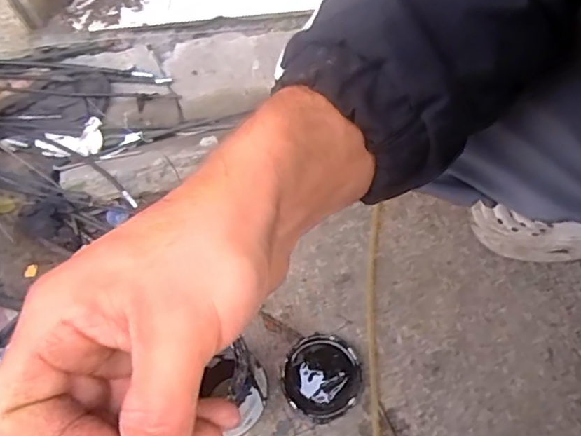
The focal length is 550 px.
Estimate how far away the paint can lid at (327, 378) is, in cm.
66.6
